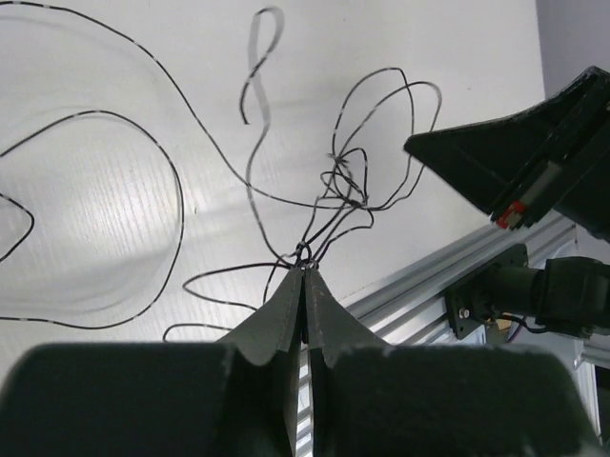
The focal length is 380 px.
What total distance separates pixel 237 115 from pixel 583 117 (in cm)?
22.7

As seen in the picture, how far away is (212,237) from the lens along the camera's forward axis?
0.942 ft

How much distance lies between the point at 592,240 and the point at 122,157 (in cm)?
78.8

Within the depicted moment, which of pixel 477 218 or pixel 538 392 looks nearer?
pixel 538 392

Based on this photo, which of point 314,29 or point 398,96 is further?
point 398,96

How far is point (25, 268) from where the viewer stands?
0.226 metres

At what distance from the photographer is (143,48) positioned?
25.5cm

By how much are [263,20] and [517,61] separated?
43.2 cm

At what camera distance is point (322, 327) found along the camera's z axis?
0.290ft

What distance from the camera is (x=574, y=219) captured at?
0.210m

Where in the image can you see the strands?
(338, 190)

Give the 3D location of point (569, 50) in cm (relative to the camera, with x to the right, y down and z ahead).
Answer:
(46.9, -32.3, 61.6)

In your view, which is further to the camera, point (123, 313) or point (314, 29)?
point (314, 29)

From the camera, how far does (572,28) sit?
60.5 cm

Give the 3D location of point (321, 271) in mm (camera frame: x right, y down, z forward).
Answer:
(24, 30, 346)

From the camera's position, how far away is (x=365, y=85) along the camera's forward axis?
1.198ft

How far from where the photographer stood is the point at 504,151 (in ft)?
0.763

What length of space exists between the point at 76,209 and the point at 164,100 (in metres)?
0.095
